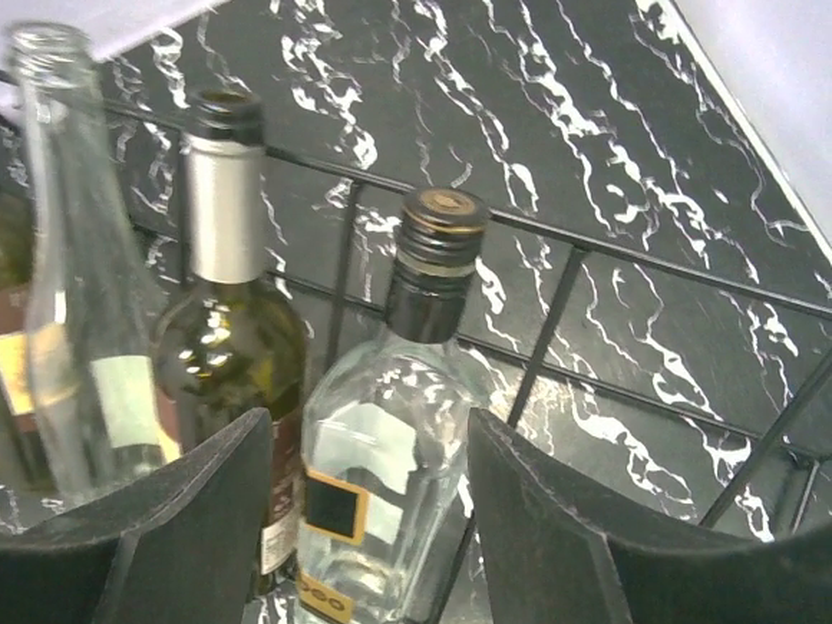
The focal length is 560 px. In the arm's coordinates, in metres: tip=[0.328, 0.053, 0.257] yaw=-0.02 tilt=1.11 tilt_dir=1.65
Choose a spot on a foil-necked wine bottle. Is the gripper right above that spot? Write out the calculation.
Foil-necked wine bottle: at (223, 309)
Where the gripper would land: (406, 443)
Gap right in the image: about -0.075 m
Gap up in the image: about 0.057 m
Image right, in the arm's axes = (cos(yaw), sin(yaw)) = (cos(-0.02), sin(-0.02)) = (1.000, -0.020)
Image up, in the arm's axes = (-sin(yaw), cos(yaw)) = (0.020, 1.000)
Move = gap right * image right + gap up * image up = -0.075 * (1.000, -0.020) + 0.057 * (0.020, 1.000) = (-0.074, 0.059) m
New position = tip + move = (0.328, 0.053) + (-0.074, 0.059) = (0.254, 0.112) m
Length of the move = sqrt((-0.074)^2 + 0.059^2) = 0.095 m
Lined up (within 0.02 m)? 0.095 >= 0.02, so no
